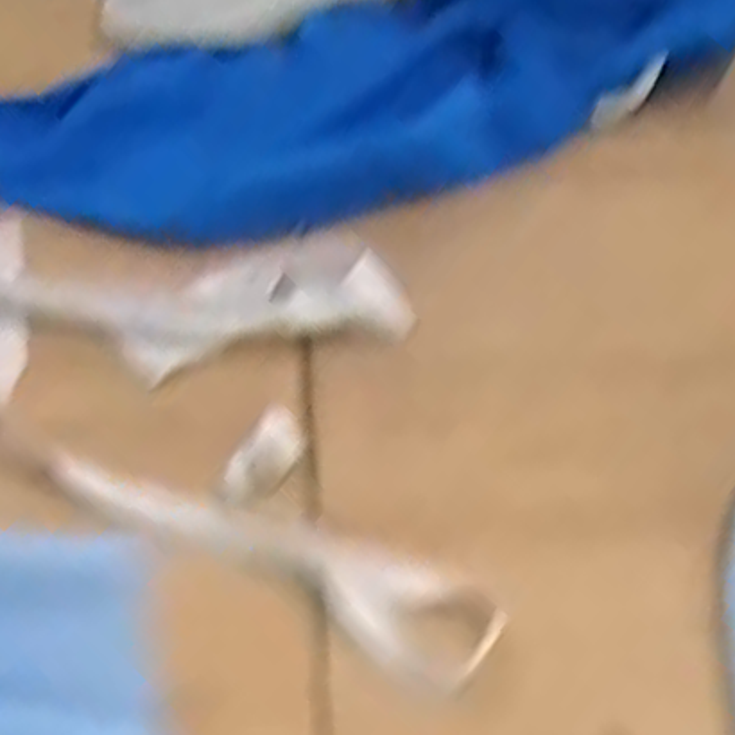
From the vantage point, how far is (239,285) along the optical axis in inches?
28.09

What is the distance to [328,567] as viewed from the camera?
56.7 centimetres

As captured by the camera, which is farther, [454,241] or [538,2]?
[538,2]

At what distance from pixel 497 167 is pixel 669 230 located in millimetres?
120

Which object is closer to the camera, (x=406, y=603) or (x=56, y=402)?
(x=406, y=603)

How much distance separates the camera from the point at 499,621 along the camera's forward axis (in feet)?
1.820

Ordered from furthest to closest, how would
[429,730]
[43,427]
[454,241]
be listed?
[454,241] → [43,427] → [429,730]

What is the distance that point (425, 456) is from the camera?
0.639 m

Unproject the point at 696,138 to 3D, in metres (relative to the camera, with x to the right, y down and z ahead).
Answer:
(0.228, -0.158, 0.853)

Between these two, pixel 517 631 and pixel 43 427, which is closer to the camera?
pixel 517 631

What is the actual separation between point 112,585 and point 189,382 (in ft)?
0.644

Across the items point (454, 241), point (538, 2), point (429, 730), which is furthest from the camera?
point (538, 2)

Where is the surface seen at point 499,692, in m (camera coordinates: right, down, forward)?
(0.057, 0.141, 0.532)

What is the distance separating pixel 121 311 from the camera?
70.4 centimetres

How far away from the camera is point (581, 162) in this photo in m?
0.830

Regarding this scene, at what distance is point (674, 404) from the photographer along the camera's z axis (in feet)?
2.228

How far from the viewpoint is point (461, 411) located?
2.186 feet

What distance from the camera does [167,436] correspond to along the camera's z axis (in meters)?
0.669

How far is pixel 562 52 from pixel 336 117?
0.174 meters

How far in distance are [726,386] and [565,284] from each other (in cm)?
11.7

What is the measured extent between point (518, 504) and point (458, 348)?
116 mm

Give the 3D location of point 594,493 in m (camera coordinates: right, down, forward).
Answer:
(0.116, 0.065, 0.630)

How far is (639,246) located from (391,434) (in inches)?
9.10
